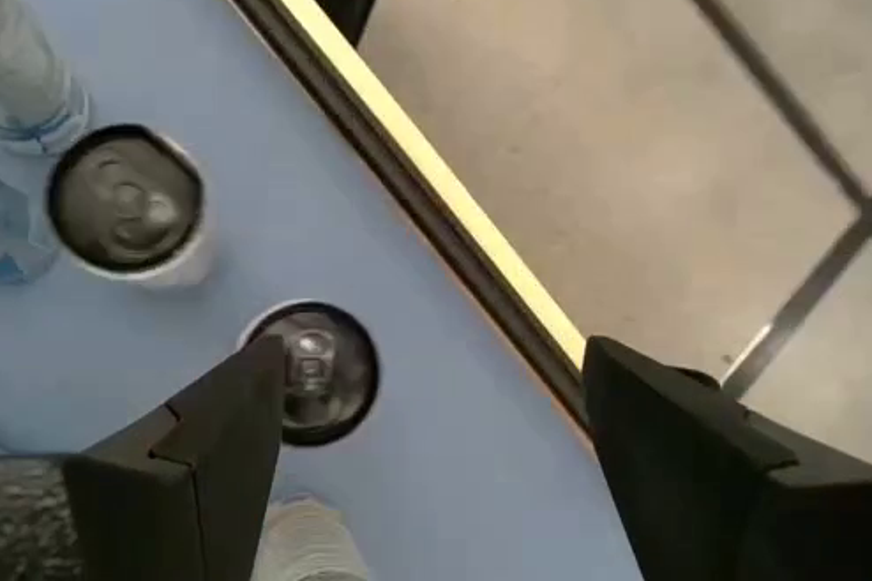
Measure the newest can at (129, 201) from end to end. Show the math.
Physical span ≈ 5.9 cm
Edges: (129, 126), (129, 281)
Span in pixels = 281 − 126 = 155 px
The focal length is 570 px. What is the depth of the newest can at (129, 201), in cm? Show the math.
Depth = focal length × physical span ÷ span in pixels = 570 × 5.9 ÷ 155 = 21.7 cm
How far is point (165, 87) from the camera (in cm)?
37.7
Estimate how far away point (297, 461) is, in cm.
35.2
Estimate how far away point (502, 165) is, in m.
1.263
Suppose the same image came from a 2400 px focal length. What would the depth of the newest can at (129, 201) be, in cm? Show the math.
Depth = focal length × physical span ÷ span in pixels = 2400 × 5.9 ÷ 155 = 91.4 cm
